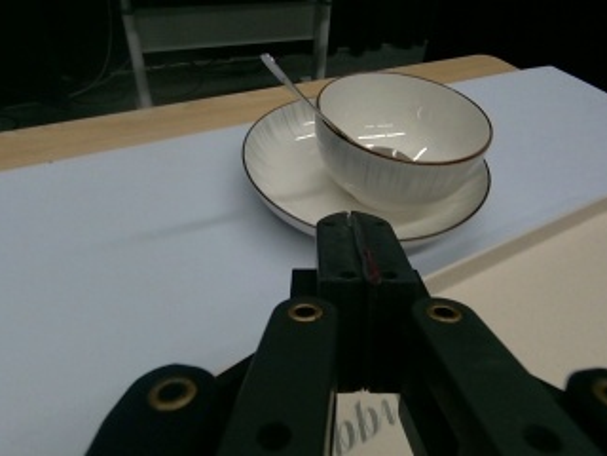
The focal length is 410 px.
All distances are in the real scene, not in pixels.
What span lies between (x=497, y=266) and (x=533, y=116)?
0.816 feet

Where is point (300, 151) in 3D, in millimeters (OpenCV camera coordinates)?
(-2, -63, 339)

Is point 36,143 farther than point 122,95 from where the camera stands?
No

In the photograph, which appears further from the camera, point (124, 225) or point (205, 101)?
point (205, 101)

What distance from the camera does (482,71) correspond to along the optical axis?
0.566 m

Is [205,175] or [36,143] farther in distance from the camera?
[36,143]

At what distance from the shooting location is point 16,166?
0.351 meters

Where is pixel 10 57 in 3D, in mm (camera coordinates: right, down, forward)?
(-968, -562, 1365)

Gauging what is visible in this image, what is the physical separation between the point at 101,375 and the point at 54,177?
177 mm

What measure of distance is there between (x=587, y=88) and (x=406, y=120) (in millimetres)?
346

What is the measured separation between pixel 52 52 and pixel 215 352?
1.458 metres

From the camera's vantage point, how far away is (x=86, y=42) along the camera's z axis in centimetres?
159.8

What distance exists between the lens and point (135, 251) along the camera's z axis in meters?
0.263

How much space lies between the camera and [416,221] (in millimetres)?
277

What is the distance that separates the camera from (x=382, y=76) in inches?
12.14

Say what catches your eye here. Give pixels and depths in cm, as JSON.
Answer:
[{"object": "bowl", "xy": [404, 122], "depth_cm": 31.0}]

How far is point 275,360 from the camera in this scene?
0.061 metres

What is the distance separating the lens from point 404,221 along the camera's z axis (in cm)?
27.8
